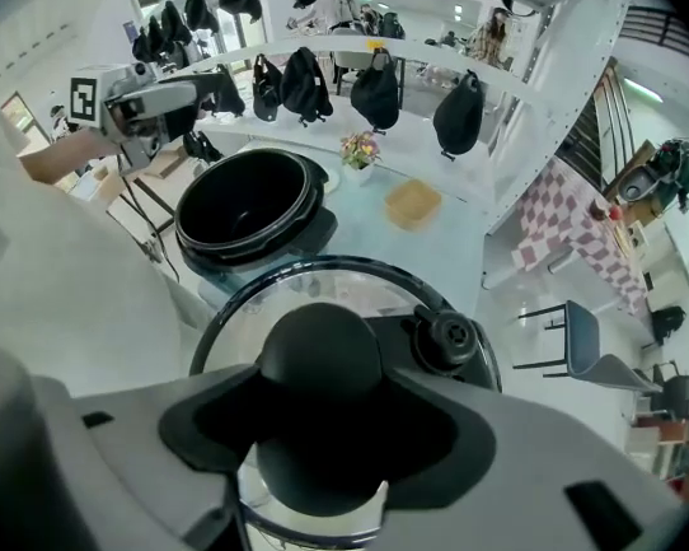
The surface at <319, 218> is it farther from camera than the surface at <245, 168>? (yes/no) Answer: No.
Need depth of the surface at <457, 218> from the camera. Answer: 52.4 centimeters.
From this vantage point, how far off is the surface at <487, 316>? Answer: 114.7 centimeters.
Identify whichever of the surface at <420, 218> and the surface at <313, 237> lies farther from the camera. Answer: The surface at <420, 218>.
